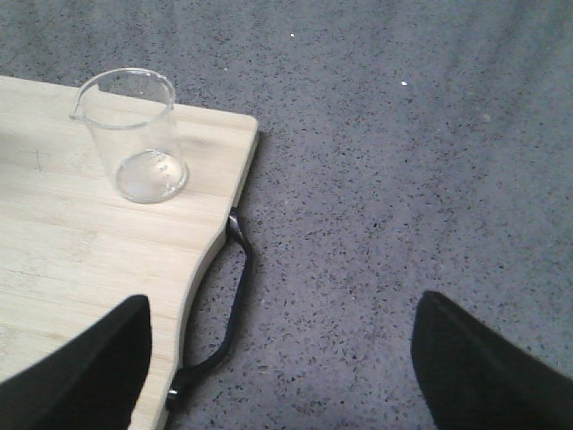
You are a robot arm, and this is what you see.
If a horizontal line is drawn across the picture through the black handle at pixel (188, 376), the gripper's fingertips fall above it.
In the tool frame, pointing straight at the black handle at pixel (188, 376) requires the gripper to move down.
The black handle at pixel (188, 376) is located 106 millimeters from the end effector's fingertips.
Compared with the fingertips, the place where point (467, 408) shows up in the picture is lower.
